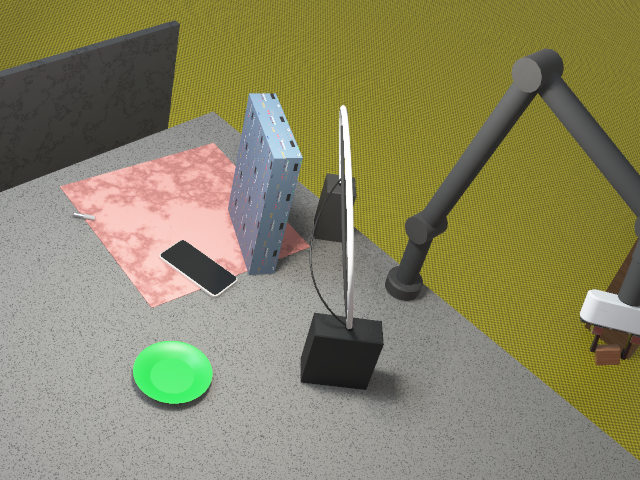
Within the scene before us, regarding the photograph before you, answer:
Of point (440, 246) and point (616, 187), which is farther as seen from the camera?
point (440, 246)

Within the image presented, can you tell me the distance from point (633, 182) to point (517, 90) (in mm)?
243

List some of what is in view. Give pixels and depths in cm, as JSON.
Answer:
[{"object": "box", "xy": [263, 182], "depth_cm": 177.1}, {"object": "block", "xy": [607, 354], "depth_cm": 161.9}]

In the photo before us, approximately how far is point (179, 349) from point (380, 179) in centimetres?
197.4

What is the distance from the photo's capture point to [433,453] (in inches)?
66.04

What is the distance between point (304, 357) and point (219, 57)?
2490 mm

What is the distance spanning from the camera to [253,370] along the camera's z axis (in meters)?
1.73

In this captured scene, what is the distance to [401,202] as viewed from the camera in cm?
349.7

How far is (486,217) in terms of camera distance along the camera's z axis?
3.54m

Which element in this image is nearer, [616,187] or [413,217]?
[616,187]

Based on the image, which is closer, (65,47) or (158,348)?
(158,348)

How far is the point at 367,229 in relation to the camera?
3342mm

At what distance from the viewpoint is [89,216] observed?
1.92 m

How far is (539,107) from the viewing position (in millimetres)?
4207

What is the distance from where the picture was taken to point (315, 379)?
5.661 feet

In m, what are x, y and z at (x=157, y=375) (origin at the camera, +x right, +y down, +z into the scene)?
(-0.296, 0.247, 1.672)

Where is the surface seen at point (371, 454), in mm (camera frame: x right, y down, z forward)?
(92, 385, 1648)

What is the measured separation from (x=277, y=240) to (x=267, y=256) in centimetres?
4.7
